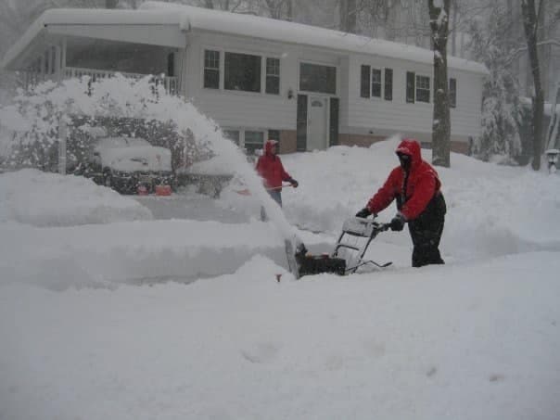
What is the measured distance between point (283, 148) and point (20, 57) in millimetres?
9478

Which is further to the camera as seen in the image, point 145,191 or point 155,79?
point 155,79

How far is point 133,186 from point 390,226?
36.7 ft

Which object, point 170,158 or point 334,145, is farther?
point 334,145

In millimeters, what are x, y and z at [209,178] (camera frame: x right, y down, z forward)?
(-2043, -908, 16875)

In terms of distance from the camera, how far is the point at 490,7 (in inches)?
1117

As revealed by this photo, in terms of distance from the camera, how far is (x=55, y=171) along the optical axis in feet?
56.2

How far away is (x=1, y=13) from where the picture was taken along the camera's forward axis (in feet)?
132

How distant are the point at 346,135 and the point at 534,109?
985cm

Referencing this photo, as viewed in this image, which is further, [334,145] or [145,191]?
[334,145]

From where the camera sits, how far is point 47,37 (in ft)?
54.1

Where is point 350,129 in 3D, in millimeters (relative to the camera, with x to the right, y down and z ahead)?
(2731, -3147, 22859)

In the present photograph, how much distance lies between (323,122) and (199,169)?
7338mm

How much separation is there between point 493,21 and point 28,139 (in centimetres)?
2294

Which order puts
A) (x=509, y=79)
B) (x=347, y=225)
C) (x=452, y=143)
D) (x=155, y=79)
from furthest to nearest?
(x=509, y=79)
(x=452, y=143)
(x=155, y=79)
(x=347, y=225)

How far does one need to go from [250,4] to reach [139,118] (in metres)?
22.4

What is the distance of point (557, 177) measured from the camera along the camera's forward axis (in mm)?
12836

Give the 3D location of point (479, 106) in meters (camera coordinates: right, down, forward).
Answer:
(9.41, -4.89, 27.59)

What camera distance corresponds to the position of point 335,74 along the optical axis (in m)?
22.8

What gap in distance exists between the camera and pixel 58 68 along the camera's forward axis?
1689cm

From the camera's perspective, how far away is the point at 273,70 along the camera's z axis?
68.8 ft

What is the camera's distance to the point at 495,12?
87.6 ft

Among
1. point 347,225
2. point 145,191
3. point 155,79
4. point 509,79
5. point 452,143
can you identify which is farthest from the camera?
point 509,79
